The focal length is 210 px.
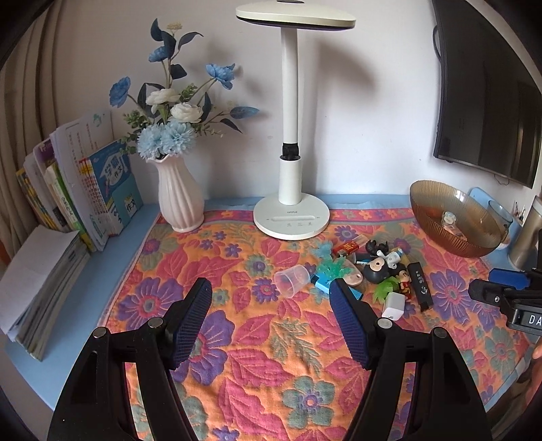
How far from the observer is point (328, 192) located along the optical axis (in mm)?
531

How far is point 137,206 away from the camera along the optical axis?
19.87 inches

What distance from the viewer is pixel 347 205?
45.3 centimetres

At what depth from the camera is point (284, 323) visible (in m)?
0.25

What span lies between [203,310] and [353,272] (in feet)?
0.84

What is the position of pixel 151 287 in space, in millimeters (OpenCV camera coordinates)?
(-186, 97, 285)

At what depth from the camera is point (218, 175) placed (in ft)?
1.63

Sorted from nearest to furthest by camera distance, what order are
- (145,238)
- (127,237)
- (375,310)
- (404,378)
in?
1. (404,378)
2. (375,310)
3. (145,238)
4. (127,237)

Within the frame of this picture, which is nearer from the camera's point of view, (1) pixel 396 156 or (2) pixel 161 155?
(2) pixel 161 155

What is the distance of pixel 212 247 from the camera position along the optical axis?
361 mm

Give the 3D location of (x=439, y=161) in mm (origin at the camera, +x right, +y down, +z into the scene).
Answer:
(521, -196, 452)

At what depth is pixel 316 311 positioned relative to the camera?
25.7 cm

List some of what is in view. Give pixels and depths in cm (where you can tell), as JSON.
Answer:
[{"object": "clear plastic cup", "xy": [291, 280]}, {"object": "dark monitor", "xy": [491, 102]}, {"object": "white desk lamp", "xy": [291, 221], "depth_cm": 39.9}]

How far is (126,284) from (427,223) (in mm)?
551

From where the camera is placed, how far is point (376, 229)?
15.32 inches

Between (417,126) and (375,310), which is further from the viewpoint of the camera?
(417,126)

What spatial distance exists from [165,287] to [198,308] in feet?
0.78

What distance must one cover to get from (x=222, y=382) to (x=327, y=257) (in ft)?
0.77
